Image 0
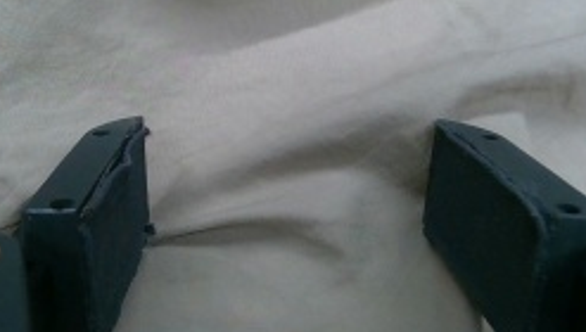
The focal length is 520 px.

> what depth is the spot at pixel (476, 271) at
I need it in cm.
8.5 centimeters
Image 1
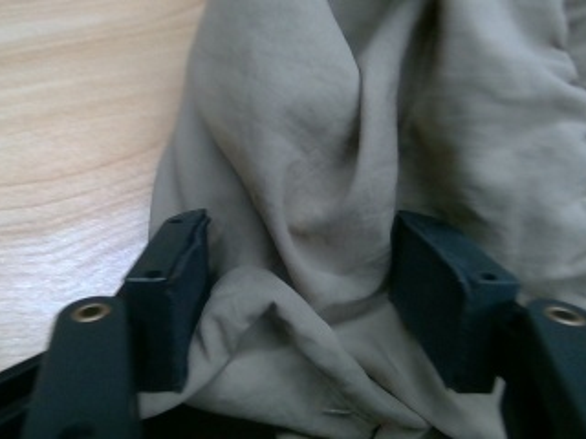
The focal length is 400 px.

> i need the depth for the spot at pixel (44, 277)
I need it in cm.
10.7 centimeters
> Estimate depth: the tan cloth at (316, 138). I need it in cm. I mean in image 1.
8.8 centimeters
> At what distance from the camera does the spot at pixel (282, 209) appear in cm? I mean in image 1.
8.9 centimeters
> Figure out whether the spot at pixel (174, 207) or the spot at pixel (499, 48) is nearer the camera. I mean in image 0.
the spot at pixel (174, 207)
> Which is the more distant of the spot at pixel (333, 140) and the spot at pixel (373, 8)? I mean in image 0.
the spot at pixel (373, 8)
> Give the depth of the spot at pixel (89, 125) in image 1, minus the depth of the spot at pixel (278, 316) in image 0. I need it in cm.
4.4 centimeters
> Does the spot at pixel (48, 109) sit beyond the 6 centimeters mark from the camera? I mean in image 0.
yes
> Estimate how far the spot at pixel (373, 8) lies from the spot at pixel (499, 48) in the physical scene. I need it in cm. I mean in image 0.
3.0 centimeters
